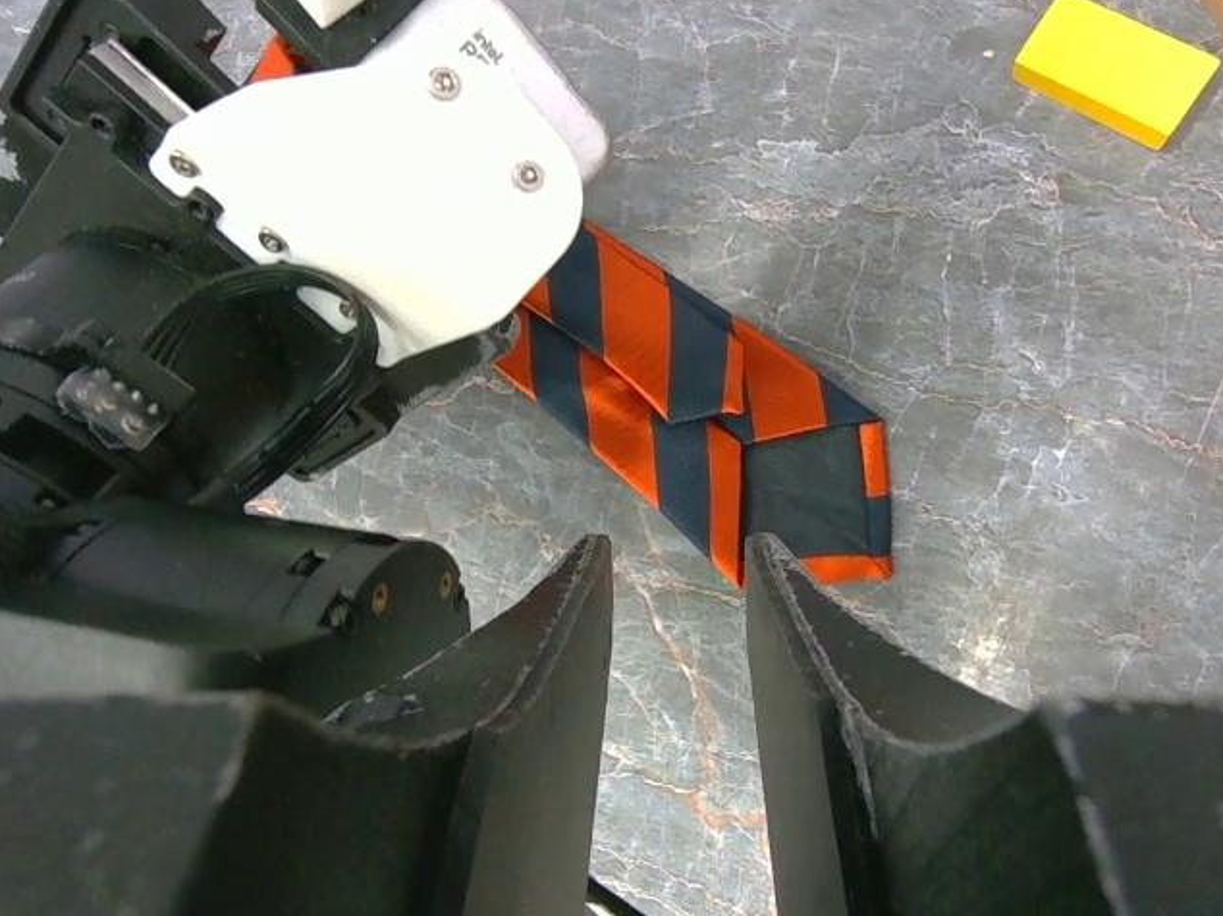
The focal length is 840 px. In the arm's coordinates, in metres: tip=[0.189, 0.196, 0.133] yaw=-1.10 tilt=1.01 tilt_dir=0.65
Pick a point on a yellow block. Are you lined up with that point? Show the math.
Yellow block: at (1096, 58)
Going straight down, the gripper lands at: (784, 545)
Gap right in the picture ~ 0.096 m
Gap up in the picture ~ 0.142 m
Picture right, in the arm's axes = (cos(yaw), sin(yaw)) = (cos(-1.10), sin(-1.10)) = (0.454, -0.891)
Picture up, in the arm's axes = (-sin(yaw), cos(yaw)) = (0.891, 0.454)
Move = gap right * picture right + gap up * picture up = 0.096 * (0.454, -0.891) + 0.142 * (0.891, 0.454) = (0.170, -0.021) m
New position = tip + move = (0.189, 0.196) + (0.170, -0.021) = (0.359, 0.175) m
Length of the move = sqrt(0.170**2 + (-0.021)**2) = 0.171 m
Lined up (within 0.02 m)? 0.171 >= 0.02, so no
